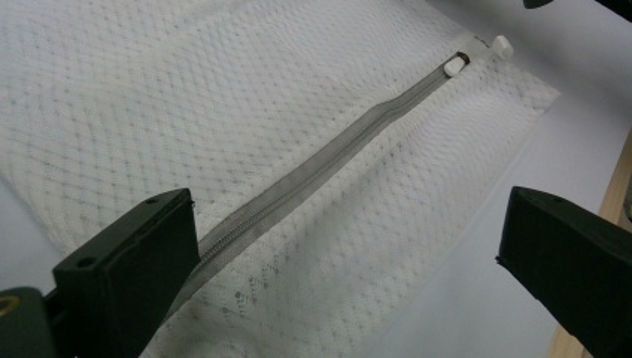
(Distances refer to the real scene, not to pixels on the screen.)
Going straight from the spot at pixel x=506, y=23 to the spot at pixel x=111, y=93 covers 343 millimeters.
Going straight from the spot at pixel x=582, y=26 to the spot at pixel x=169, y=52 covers 419 millimeters.
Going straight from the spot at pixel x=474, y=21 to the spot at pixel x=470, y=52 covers 53 millimeters.
